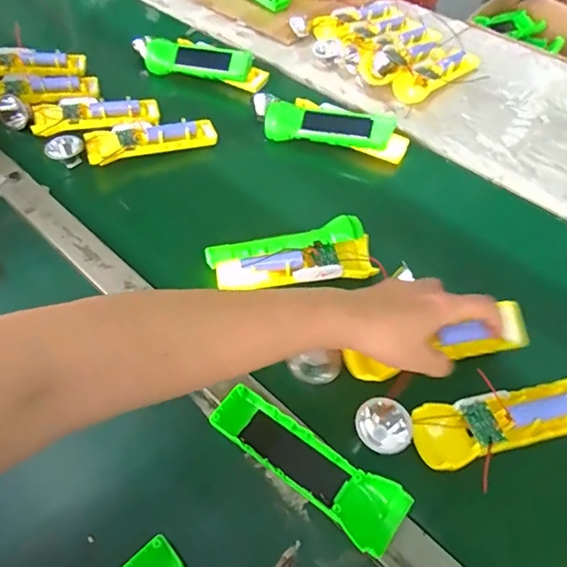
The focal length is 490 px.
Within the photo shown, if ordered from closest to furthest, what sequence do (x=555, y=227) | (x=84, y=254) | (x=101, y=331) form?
(x=101, y=331), (x=84, y=254), (x=555, y=227)

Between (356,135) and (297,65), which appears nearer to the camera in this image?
(356,135)

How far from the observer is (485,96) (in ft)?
2.385

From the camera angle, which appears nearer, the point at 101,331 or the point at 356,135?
the point at 101,331

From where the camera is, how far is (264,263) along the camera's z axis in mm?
488

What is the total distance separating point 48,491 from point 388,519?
25.5 cm

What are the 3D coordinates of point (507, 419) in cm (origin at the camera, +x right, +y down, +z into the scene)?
(18.2, 11.1, 40.3)

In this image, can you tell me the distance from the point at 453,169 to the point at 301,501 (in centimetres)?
45.1

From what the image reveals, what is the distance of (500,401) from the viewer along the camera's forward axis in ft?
1.360

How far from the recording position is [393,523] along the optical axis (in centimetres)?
36.0

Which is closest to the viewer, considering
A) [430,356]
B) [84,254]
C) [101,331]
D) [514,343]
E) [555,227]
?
[101,331]

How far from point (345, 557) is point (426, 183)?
0.457 metres

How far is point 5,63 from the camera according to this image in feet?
2.329

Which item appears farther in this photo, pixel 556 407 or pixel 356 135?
pixel 356 135

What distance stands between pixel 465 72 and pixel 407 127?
172 mm

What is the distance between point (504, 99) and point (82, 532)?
754 mm

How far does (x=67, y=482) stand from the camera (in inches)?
14.13

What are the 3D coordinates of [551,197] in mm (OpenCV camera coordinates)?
(323, -103, 605)

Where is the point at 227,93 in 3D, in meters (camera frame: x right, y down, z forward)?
(-0.089, -0.301, 0.769)

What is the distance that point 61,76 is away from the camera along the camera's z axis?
70.2 cm

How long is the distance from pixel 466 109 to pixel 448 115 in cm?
3.4

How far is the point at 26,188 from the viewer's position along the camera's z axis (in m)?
0.576

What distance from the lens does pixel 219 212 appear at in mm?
667
